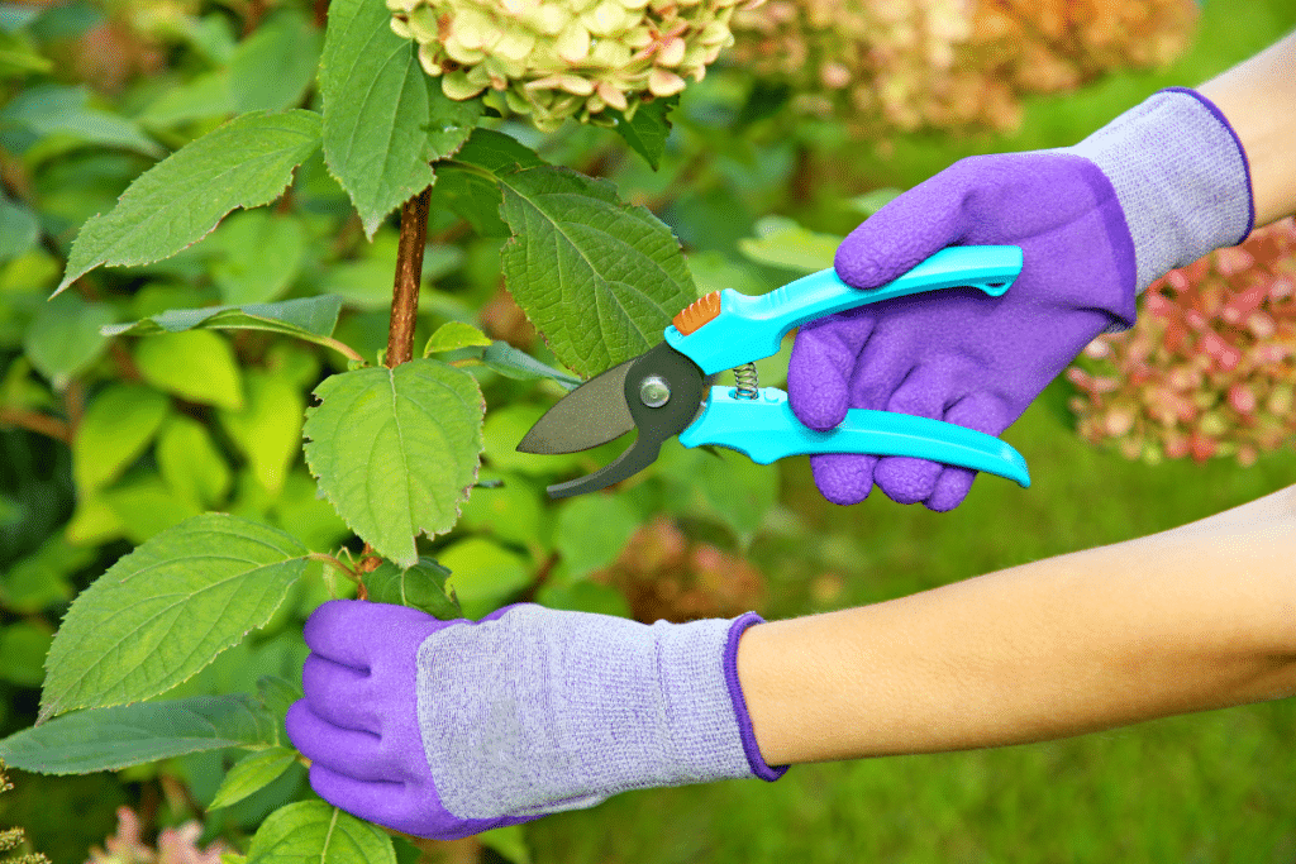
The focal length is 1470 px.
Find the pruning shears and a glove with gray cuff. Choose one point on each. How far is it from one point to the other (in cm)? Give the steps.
Pruning shears: pixel (751, 406), depth ≈ 57.0 cm
Glove with gray cuff: pixel (514, 712), depth ≈ 56.4 cm
Offset across the image ≈ 14.9 cm
Depth offset = 57.0 - 56.4 = 0.6 cm
Distance = √(offset across the image² + depth offset²) = √(14.9² + 0.6²) = 14.9 cm
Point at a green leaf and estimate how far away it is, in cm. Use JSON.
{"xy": [167, 611], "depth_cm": 53.0}
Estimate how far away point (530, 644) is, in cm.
57.1
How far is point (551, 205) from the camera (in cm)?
54.1
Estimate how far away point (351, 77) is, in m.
0.501
